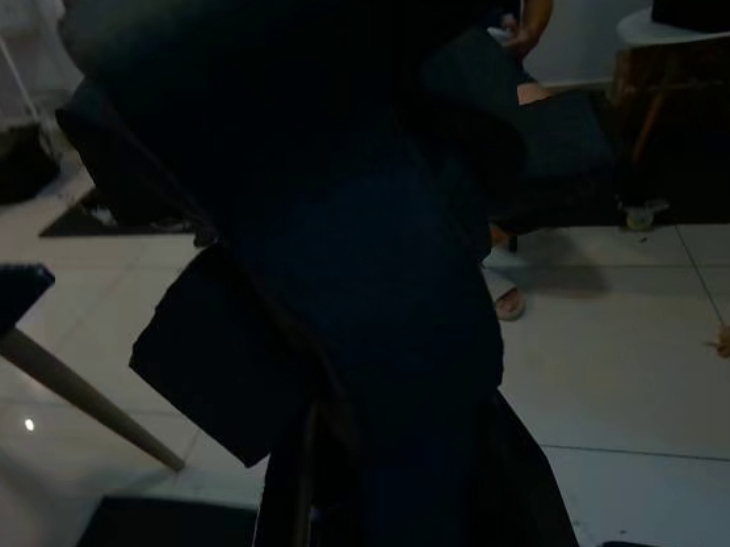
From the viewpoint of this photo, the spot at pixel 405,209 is 6 cm away.
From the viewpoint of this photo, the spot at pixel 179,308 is 7 cm away.
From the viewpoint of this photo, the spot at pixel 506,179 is 7 cm away.
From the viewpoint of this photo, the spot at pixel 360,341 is 6 cm away.
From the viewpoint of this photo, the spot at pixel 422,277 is 6 cm away.
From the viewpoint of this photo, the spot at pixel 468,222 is 7 cm away.
